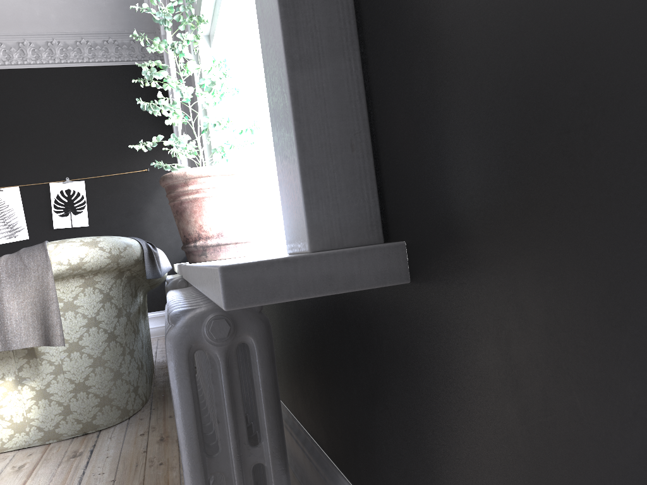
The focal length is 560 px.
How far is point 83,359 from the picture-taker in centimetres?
324

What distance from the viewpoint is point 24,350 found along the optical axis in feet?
10.2

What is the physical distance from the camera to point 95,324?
3.30 meters

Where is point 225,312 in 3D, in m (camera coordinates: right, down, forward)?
(-0.23, 0.14, 1.29)

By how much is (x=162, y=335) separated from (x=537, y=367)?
23.2 feet

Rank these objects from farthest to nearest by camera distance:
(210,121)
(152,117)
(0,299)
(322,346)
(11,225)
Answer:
1. (152,117)
2. (11,225)
3. (0,299)
4. (210,121)
5. (322,346)

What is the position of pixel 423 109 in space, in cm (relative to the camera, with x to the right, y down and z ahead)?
(14, -20, 78)

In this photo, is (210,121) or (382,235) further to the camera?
(210,121)

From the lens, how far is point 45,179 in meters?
6.91

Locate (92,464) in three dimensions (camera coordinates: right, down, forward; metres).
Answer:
(-1.12, 1.03, 2.73)

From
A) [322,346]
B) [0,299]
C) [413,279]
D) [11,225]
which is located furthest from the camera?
[11,225]

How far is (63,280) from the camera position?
3.15m

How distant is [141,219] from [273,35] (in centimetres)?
663

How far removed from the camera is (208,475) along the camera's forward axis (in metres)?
1.29

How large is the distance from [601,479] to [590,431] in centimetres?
4

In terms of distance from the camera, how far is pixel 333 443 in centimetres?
150

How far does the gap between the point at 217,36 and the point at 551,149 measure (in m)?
2.07

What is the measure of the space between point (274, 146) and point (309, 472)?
111 centimetres

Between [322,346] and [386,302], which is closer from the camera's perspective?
[386,302]

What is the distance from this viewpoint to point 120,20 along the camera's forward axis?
6763 millimetres

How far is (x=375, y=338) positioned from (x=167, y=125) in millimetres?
6844

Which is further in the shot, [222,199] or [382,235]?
[222,199]

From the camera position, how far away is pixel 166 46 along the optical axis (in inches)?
88.5
